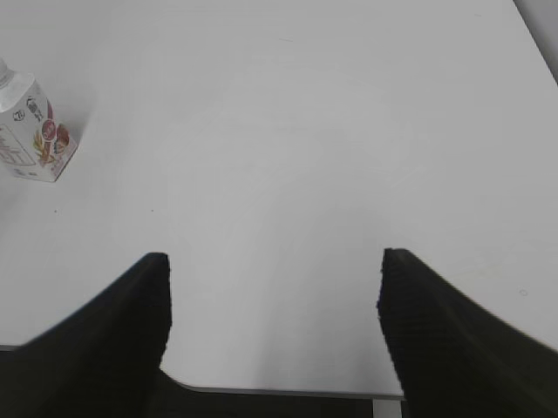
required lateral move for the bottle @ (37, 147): Left.
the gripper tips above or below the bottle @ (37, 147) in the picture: Below.
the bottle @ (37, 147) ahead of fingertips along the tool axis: 11.7 in.
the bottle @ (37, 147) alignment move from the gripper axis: 8.7 in to the left / 2.2 in down.
